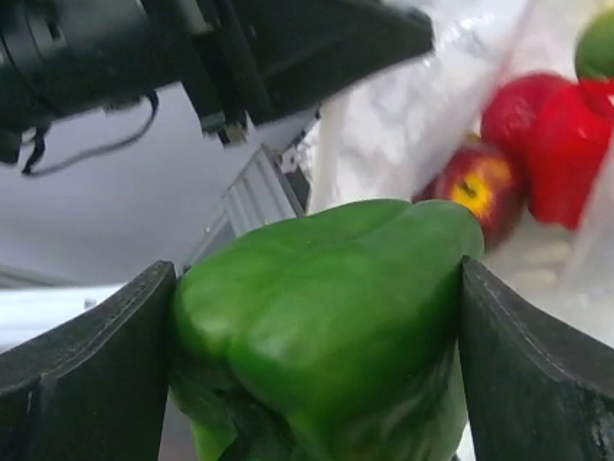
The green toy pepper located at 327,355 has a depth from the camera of 10.3 cm.
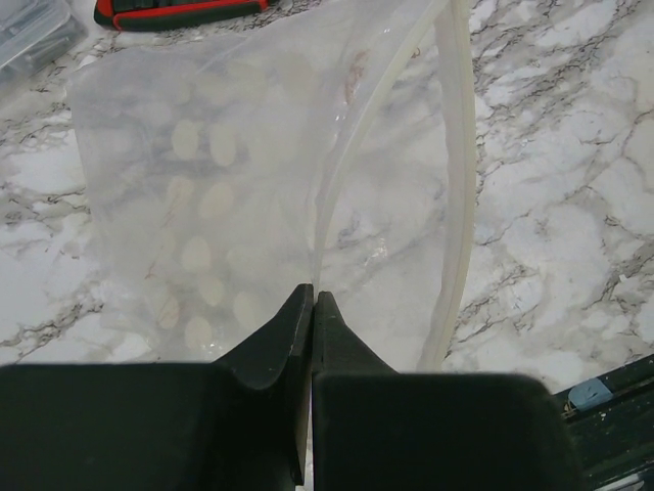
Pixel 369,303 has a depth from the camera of 34.7 cm.
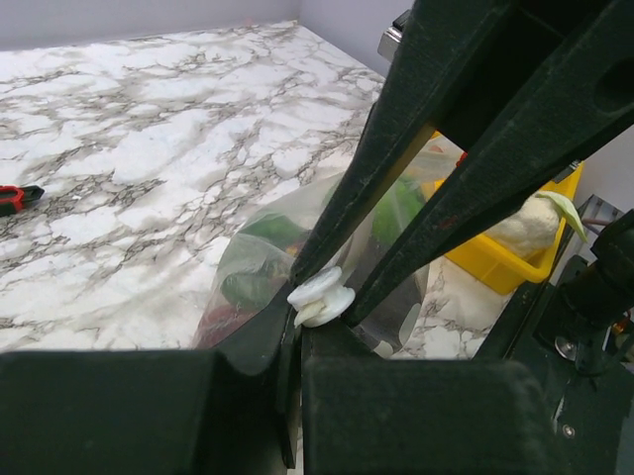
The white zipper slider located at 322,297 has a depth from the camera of 10.5 cm.
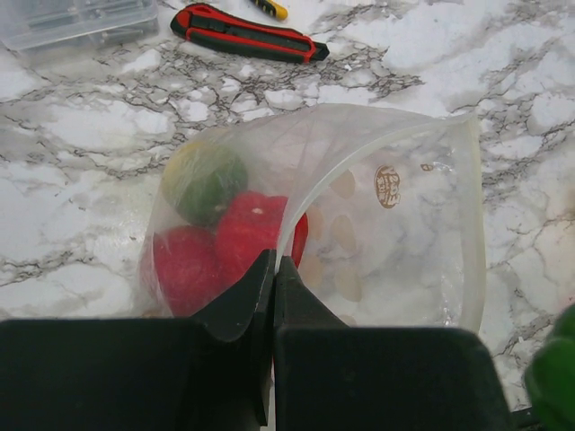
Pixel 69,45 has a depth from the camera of 33.5 cm.
